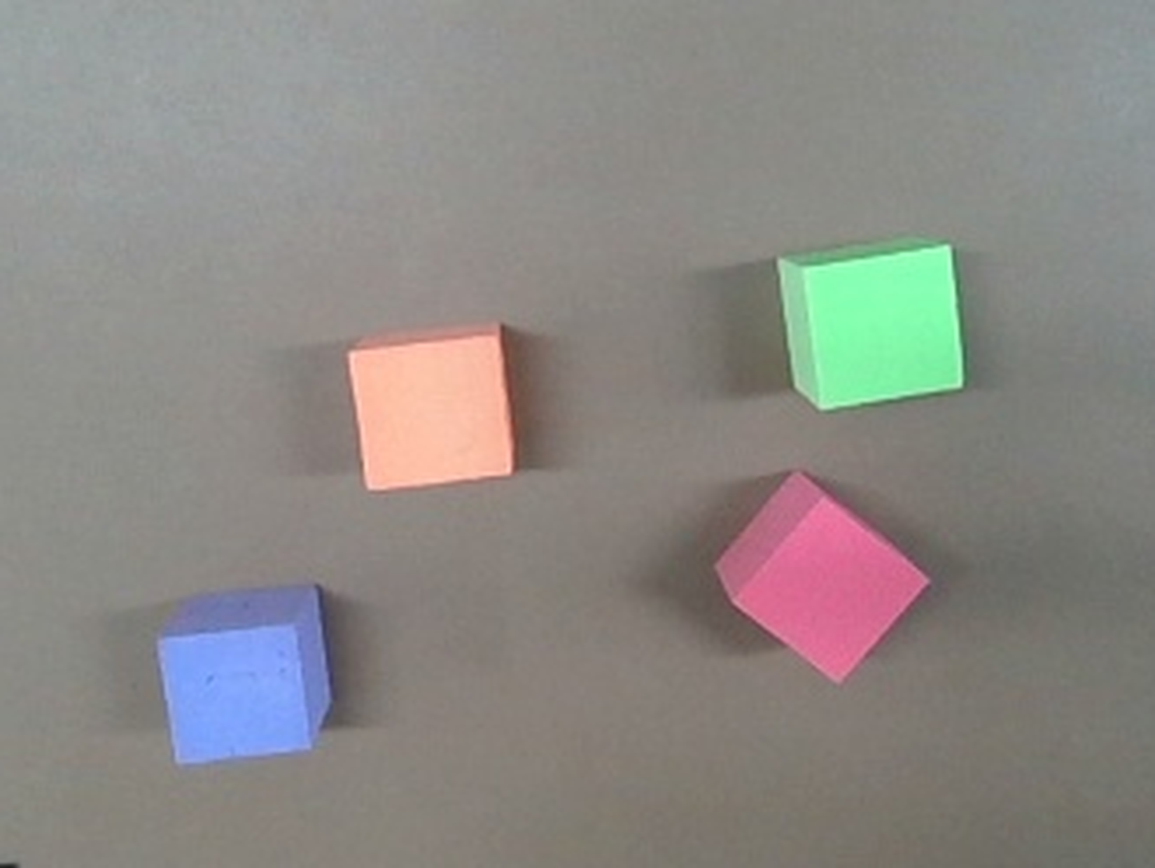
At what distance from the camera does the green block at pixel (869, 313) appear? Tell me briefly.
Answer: In camera coordinates, the green block at pixel (869, 313) has a depth of 553 millimetres.
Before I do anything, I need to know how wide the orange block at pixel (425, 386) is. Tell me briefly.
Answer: To grasp the orange block at pixel (425, 386), the gripper must open about 62 millimetres.
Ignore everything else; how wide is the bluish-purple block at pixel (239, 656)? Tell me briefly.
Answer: The bluish-purple block at pixel (239, 656) measures 70 millimetres across.
